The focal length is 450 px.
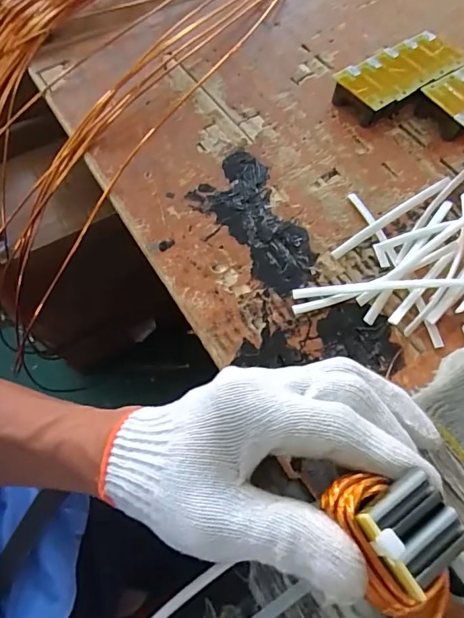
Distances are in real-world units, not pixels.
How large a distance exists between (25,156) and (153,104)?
50.2 centimetres

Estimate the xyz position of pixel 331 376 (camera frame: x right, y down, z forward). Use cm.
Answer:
(5.1, 3.4, 24.1)

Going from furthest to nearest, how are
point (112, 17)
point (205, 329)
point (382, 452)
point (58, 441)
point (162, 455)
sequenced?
1. point (112, 17)
2. point (205, 329)
3. point (58, 441)
4. point (162, 455)
5. point (382, 452)

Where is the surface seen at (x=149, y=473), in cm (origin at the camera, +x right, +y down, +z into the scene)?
(-4.0, 7.9, 23.4)

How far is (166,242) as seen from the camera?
1.463 feet

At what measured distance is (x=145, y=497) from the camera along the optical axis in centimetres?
23.3

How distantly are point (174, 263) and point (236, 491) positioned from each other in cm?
26.2

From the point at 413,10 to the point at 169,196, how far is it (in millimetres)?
486

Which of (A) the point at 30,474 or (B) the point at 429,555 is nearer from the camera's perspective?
(B) the point at 429,555

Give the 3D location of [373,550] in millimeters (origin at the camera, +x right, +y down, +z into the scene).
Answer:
(54, 91, 188)

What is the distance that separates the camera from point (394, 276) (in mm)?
424

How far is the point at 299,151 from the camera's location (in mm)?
500

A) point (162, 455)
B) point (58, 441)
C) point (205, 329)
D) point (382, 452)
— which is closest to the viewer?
point (382, 452)

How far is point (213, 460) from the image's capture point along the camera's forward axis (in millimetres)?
219

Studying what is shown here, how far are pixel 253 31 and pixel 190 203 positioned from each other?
291 millimetres

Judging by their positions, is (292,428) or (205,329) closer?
(292,428)

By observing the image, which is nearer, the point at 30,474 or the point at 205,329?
the point at 30,474

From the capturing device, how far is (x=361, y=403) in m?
0.231

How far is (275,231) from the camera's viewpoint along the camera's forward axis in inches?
17.80

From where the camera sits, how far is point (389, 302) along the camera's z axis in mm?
424

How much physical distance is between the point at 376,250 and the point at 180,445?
0.296 m

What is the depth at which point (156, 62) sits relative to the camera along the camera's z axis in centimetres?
51.7

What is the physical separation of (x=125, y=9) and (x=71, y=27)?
7.9cm
